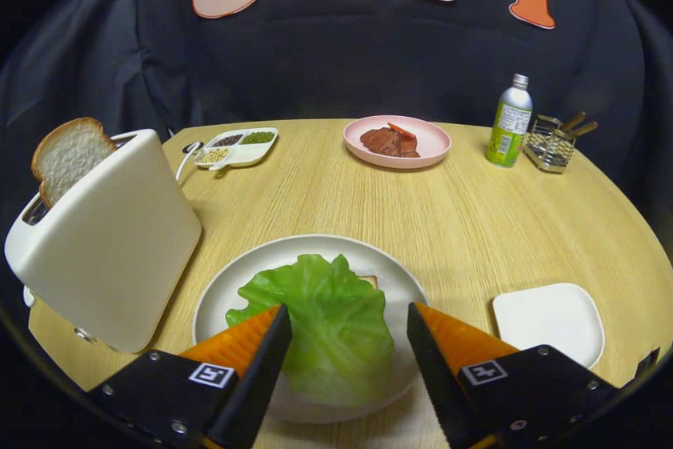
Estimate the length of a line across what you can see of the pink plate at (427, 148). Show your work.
Real span: about 20.9 cm
Edge pixels: (343, 133), (448, 150)
Span in pixels = sqrt((448 - 343)^2 + (150 - 133)^2) = 106 px
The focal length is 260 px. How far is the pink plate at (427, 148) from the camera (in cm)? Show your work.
Distance = focal length * real span / span in pixels = 260 * 20.9 / 106 = 51.3 cm
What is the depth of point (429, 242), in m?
0.297
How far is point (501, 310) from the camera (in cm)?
19.8
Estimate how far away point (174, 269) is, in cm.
22.6
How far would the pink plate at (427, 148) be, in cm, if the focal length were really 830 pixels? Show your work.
Distance = focal length * real span / span in pixels = 830 * 20.9 / 106 = 163.7 cm
